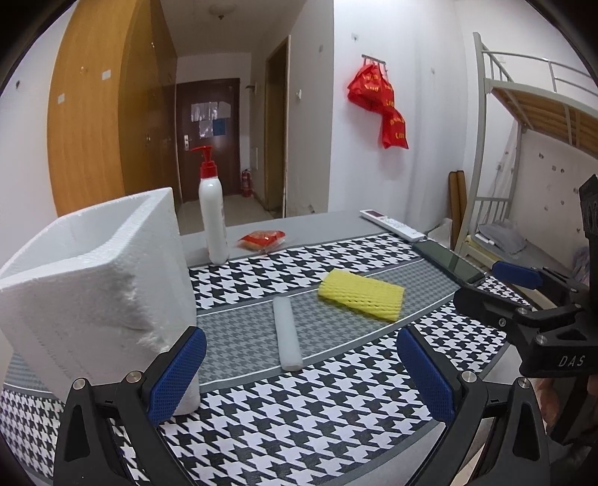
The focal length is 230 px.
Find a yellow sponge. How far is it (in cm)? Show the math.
Pixel: (381, 299)
Edges: (321, 282), (401, 305)
Span in pixels = √((401 − 321)² + (305 − 282)²) = 83 px
Actual span ≈ 11.1 cm
Depth = focal length × actual span / span in pixels = 230 × 11.1 / 83 = 30.8 cm
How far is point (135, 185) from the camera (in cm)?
119.5
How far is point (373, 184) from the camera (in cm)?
150.0
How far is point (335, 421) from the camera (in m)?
0.162
